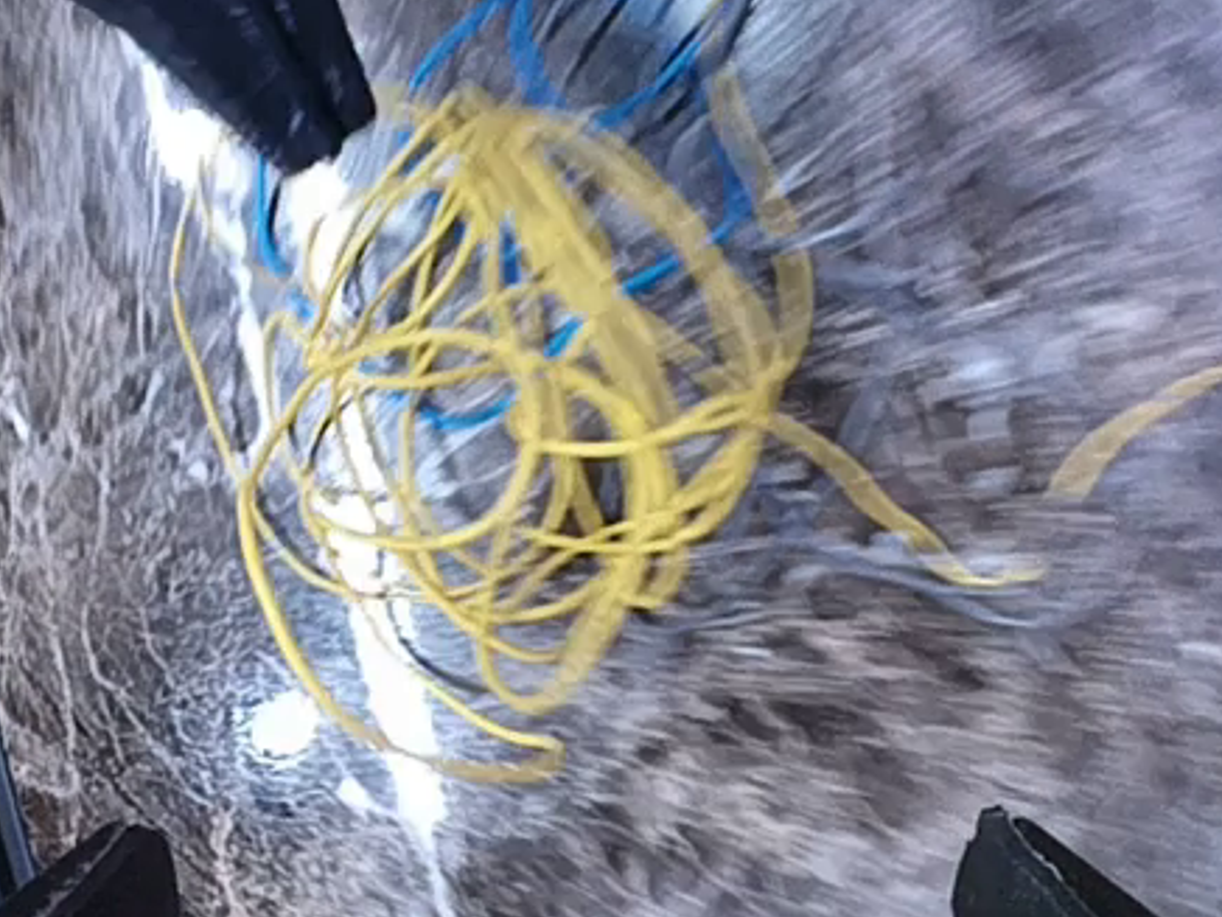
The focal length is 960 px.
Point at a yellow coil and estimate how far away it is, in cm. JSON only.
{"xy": [542, 576], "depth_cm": 18.7}
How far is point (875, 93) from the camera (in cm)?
17.9
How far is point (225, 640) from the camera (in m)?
0.20
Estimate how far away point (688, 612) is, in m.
0.18
